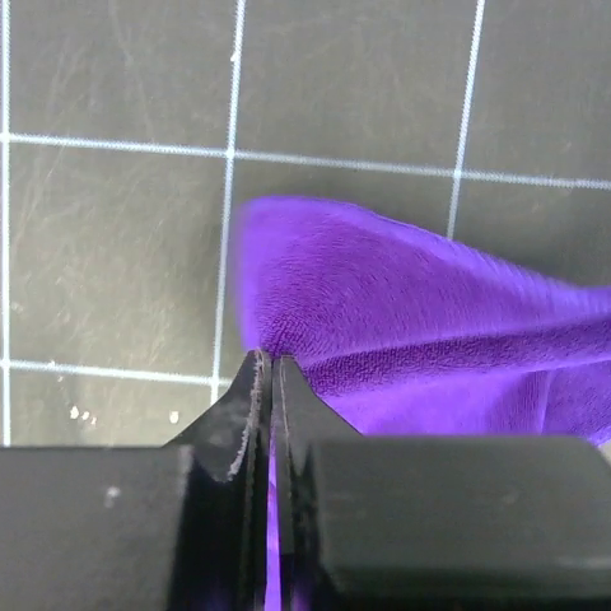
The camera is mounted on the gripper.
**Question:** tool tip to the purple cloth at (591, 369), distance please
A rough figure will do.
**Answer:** The Euclidean distance from the gripper fingertips to the purple cloth at (591, 369) is 7 in.

